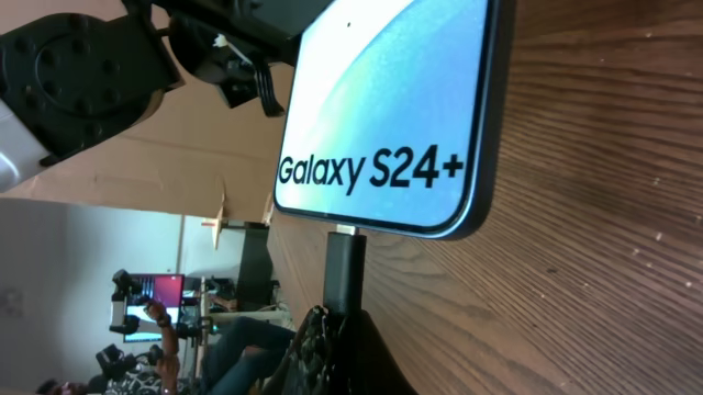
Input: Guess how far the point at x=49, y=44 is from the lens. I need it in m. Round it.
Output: ~0.16m
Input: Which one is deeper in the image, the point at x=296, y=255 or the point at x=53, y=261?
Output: The point at x=53, y=261
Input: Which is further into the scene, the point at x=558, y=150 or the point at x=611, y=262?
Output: The point at x=558, y=150
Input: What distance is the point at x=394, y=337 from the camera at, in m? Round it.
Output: ~0.31m
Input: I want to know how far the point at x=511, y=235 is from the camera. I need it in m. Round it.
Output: ~0.21m
